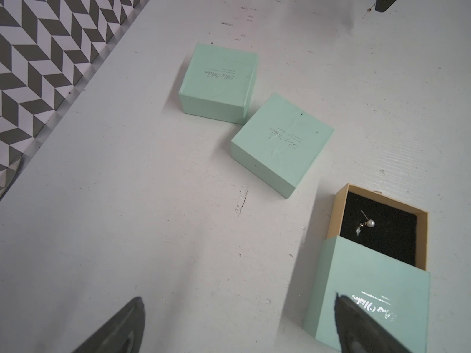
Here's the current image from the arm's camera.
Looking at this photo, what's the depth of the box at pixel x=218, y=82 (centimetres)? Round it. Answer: Roughly 25 cm.
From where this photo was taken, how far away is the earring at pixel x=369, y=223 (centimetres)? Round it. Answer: 21 cm.
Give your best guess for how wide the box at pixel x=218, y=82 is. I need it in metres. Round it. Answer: Maybe 0.09 m.
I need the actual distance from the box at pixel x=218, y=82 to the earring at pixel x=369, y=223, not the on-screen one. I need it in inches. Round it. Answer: ~9 in
